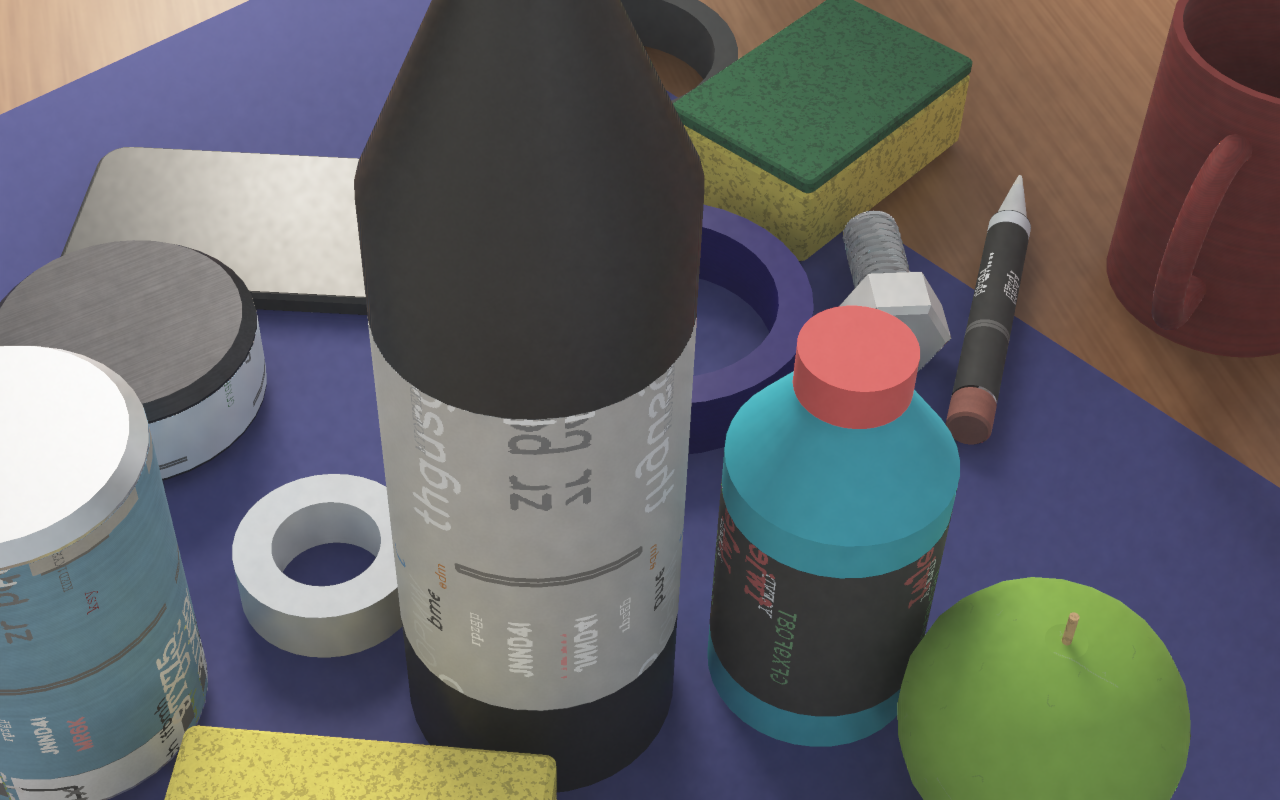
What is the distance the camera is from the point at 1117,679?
1.512ft

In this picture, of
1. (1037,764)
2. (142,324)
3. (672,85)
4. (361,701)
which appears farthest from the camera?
(672,85)

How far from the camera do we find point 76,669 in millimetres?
462

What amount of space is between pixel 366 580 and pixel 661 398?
0.505 ft

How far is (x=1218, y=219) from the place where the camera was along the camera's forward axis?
0.603 metres

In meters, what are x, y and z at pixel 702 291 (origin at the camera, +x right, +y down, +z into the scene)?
(0.022, -0.038, 0.654)

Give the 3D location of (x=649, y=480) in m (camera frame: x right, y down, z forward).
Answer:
(0.002, 0.019, 0.436)

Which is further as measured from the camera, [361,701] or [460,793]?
[361,701]

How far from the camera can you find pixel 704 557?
0.571 m

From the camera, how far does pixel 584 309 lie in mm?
383

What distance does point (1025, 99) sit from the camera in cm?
73.9

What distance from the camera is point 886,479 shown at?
0.459m

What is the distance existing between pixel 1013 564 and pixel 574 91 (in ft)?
0.880

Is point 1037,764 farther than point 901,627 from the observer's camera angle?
No

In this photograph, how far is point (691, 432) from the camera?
593 mm

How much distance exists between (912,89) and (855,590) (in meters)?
0.262

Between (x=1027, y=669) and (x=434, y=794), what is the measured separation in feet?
0.495

